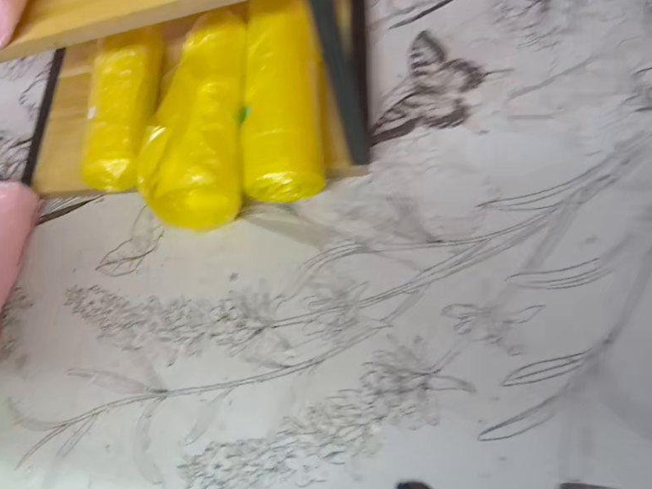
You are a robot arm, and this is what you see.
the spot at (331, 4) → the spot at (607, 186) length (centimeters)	19.5
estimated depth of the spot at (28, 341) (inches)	15.9
